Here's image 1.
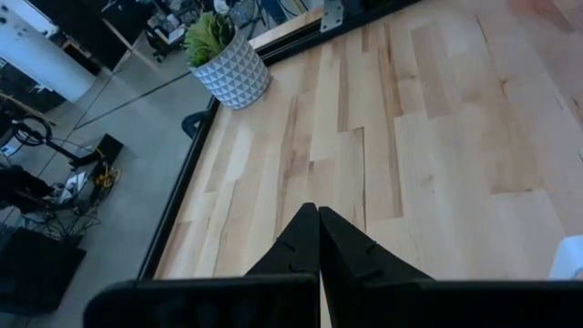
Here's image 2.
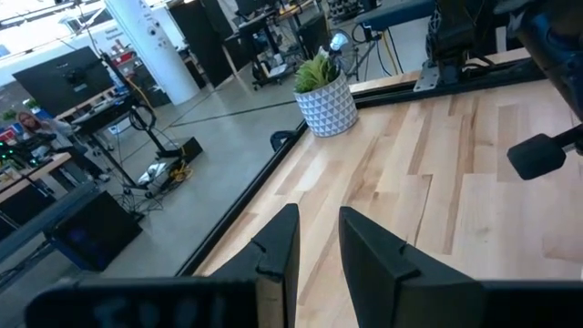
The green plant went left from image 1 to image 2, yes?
no
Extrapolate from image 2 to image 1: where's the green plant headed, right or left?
left
